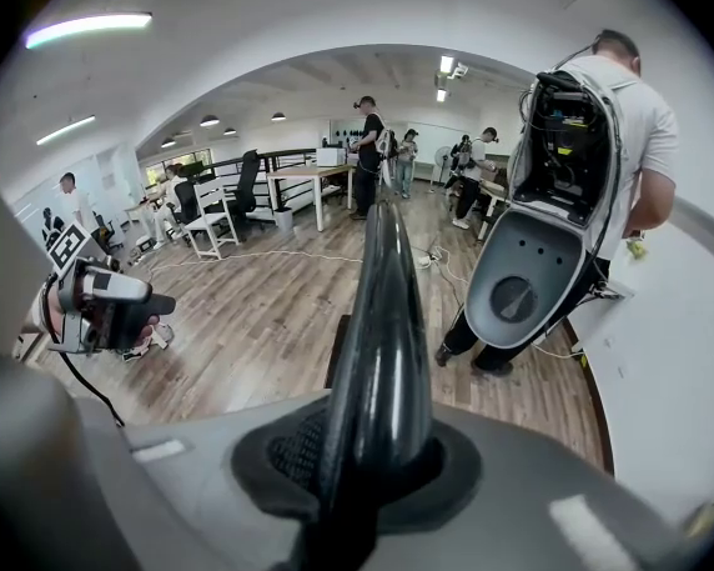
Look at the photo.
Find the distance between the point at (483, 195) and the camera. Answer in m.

3.81 metres

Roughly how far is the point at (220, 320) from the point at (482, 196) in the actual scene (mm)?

5420 millimetres

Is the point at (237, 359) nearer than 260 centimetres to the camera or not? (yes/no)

yes

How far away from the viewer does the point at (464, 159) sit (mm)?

2430 millimetres

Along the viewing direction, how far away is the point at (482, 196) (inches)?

151 inches

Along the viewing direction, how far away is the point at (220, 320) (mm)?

1290 millimetres

